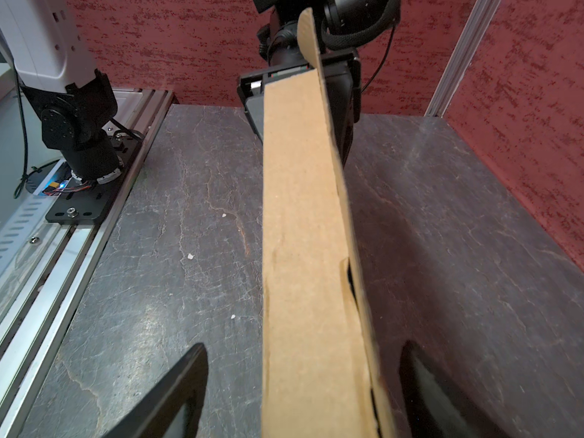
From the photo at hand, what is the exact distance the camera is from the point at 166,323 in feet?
0.970

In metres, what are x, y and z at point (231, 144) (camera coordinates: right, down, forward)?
(-0.123, -0.144, 0.524)

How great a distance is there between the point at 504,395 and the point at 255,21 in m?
0.725

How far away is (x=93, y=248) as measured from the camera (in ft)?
1.144

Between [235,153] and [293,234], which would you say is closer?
[293,234]

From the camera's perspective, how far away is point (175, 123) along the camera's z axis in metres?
0.552

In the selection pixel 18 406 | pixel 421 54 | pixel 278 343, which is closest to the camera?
pixel 278 343

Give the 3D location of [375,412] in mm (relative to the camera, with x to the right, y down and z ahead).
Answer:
(22, 47, 67)

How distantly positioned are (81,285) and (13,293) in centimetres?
6.4

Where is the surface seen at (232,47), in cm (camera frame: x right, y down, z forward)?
(-13.8, -37.5, 59.0)

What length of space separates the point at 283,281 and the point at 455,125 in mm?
787

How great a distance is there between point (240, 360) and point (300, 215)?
231 mm

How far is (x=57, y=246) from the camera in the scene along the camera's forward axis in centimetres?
34.6

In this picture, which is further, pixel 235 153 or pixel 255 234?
pixel 235 153

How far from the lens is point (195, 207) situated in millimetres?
408

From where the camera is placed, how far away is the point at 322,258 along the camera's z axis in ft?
0.304

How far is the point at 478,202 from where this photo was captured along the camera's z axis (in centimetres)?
47.3

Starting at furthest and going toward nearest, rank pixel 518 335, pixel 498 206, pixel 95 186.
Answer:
pixel 498 206, pixel 95 186, pixel 518 335

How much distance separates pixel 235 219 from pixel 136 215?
145mm

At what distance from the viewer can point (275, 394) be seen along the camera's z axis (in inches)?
3.02

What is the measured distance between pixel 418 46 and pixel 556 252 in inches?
20.32

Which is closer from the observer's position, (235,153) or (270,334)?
(270,334)

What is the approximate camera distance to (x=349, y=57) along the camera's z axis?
0.194 m
